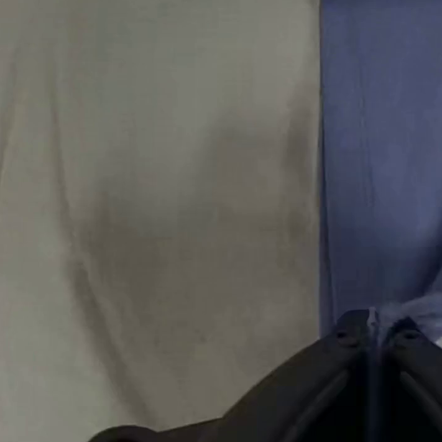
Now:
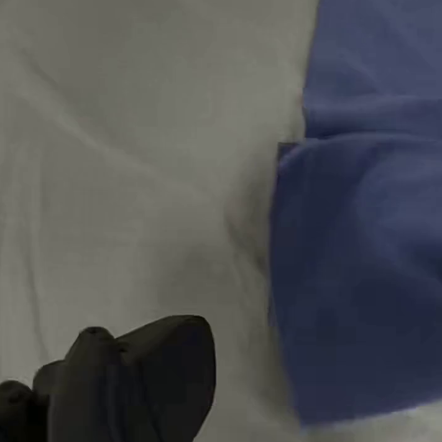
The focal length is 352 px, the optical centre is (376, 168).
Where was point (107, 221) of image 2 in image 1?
[140, 23]
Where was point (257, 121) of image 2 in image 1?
out of view
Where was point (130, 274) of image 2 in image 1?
[158, 57]
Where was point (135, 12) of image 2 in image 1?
out of view
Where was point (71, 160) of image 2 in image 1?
out of view
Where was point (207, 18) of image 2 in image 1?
out of view
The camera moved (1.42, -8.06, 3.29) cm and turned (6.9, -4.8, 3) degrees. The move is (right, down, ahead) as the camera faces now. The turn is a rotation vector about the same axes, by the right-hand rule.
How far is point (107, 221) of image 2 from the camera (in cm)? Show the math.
Same point in image 1: (140, 23)
Lens distortion: too large to triangulate
Depth ≈ 14.2 cm
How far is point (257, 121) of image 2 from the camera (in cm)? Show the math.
Same point in image 1: out of view, so can't triangulate
Depth ≈ 18.9 cm
